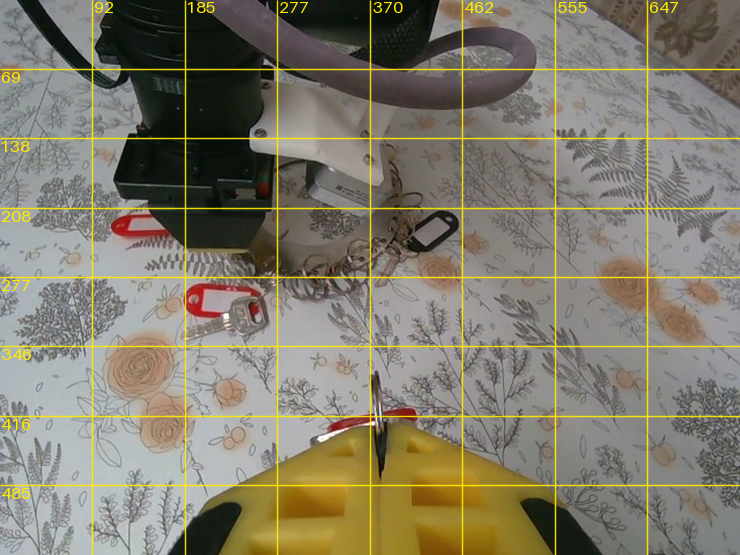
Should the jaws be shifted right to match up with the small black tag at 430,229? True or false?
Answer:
True.
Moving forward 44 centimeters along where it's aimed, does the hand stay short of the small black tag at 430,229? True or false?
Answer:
False.
